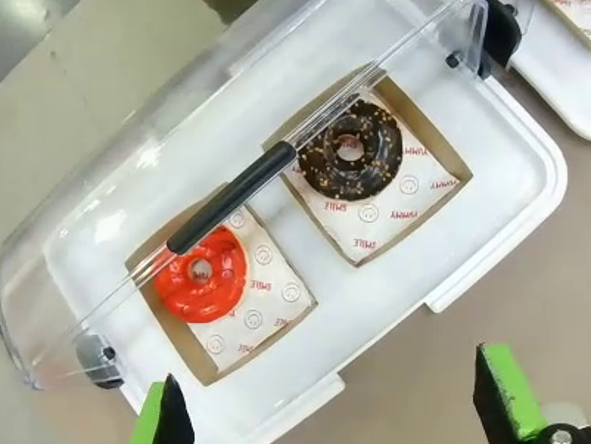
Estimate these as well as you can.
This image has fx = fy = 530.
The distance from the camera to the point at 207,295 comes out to 47.0 centimeters.
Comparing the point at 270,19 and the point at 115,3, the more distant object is the point at 115,3.
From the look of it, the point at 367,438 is 46.4 centimeters from the camera.
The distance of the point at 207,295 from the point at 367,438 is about 19.8 centimeters.
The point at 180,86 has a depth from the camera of 36.4 centimeters.
